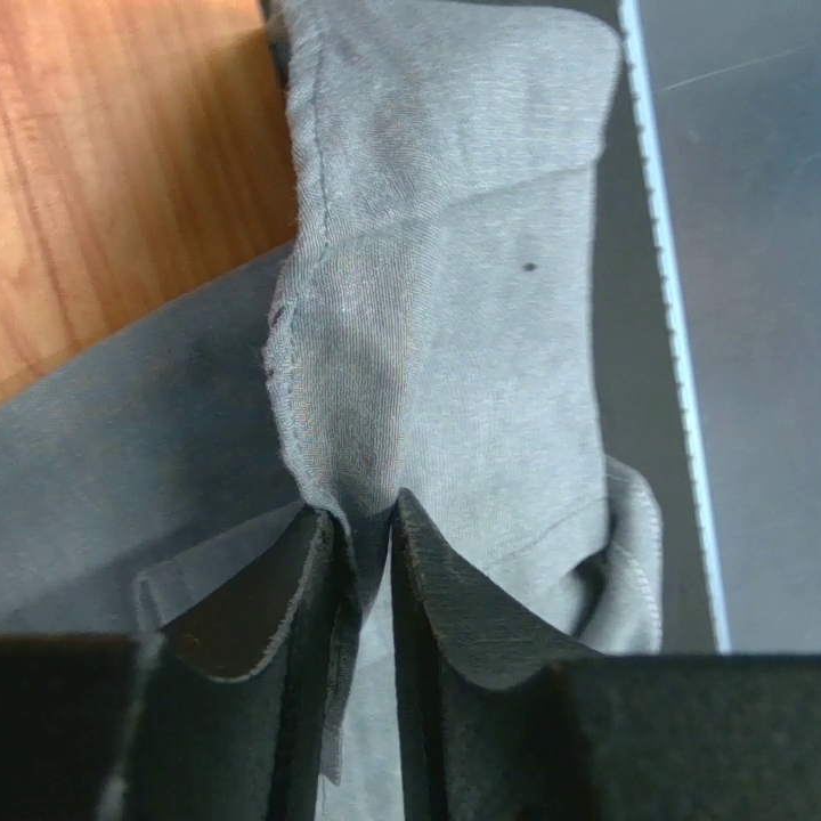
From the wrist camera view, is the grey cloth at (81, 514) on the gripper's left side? Yes
